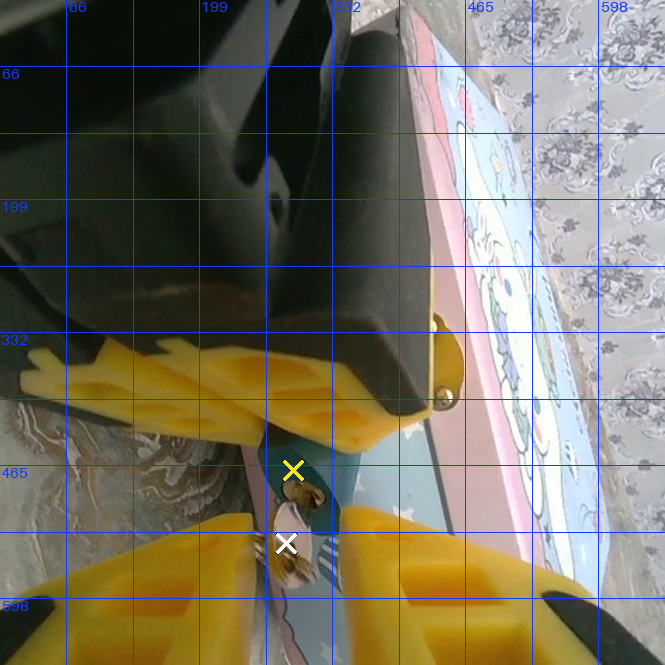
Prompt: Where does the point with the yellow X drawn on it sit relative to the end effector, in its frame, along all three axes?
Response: Left: 0.1 cm; up: 0.7 cm; forward: 0.8 cm

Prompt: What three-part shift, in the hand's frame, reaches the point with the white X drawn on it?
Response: Left: 0.2 cm; down: 0.1 cm; back: 0.0 cm

